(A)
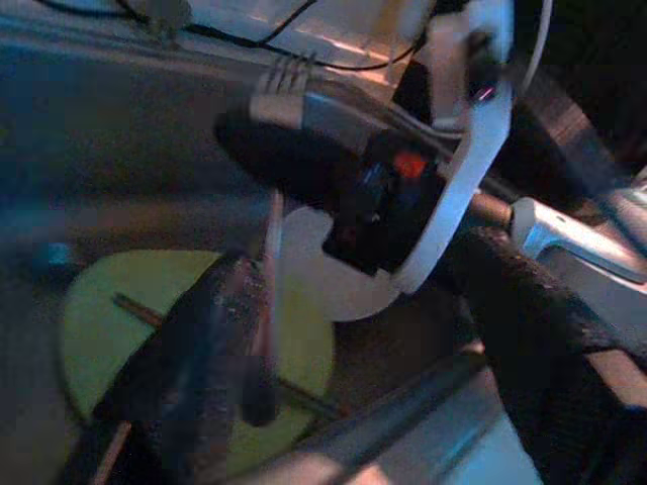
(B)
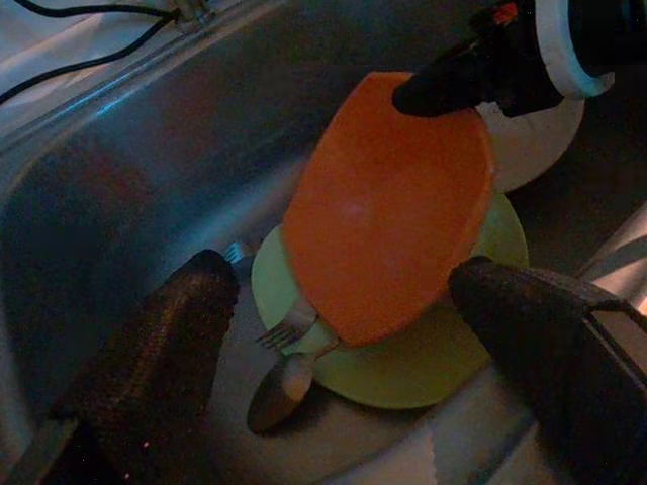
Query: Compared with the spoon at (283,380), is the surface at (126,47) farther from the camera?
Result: yes
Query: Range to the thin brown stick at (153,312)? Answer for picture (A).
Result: 35.0cm
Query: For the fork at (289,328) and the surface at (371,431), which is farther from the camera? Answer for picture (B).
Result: the fork at (289,328)
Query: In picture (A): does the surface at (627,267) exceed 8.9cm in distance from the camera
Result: yes
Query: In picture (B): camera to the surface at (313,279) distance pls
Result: 33.6cm
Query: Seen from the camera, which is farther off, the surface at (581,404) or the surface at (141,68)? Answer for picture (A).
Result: the surface at (141,68)
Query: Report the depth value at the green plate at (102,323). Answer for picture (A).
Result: 32.9cm
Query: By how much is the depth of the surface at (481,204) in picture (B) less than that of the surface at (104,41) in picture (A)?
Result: 10.9cm
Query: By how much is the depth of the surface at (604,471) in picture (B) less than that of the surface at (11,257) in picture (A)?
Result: 29.0cm
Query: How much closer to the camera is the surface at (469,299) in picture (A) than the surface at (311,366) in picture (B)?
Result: 21.7cm
